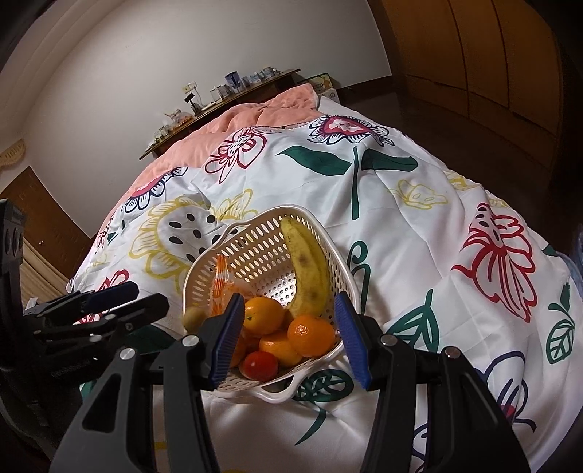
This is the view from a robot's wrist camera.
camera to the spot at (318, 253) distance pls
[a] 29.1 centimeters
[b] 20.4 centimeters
[b] 20.4 centimeters
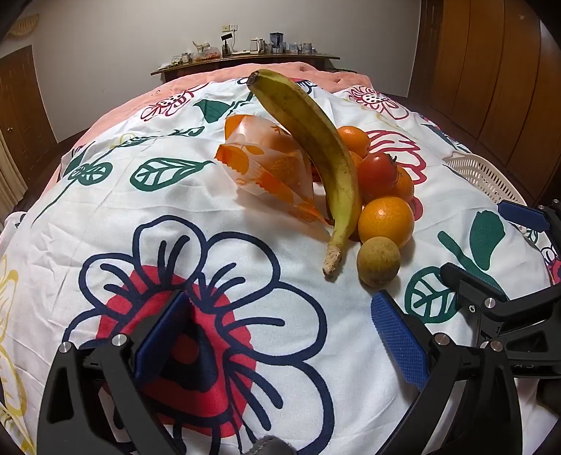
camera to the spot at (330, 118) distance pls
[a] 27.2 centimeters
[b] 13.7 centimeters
[a] 27.2 centimeters
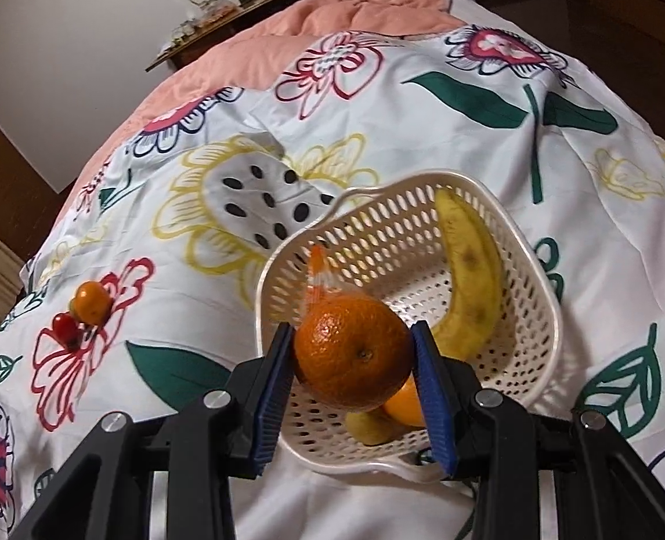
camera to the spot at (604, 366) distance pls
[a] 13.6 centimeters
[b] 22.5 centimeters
[a] 13.6 centimeters
